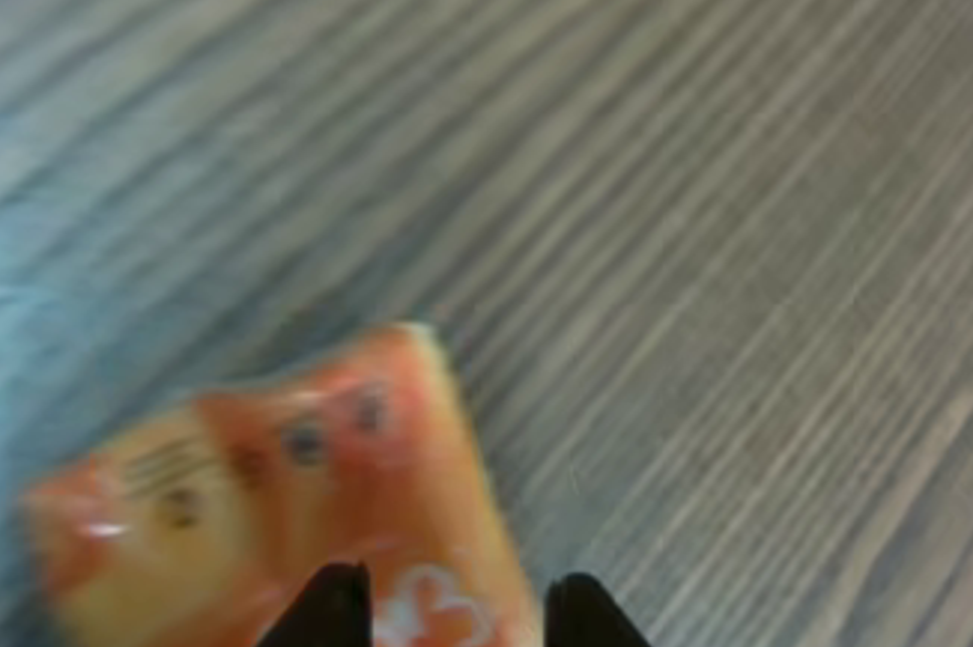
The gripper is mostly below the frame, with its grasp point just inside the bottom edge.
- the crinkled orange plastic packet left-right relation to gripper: left
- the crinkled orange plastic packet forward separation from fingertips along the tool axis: 1.6 centimeters
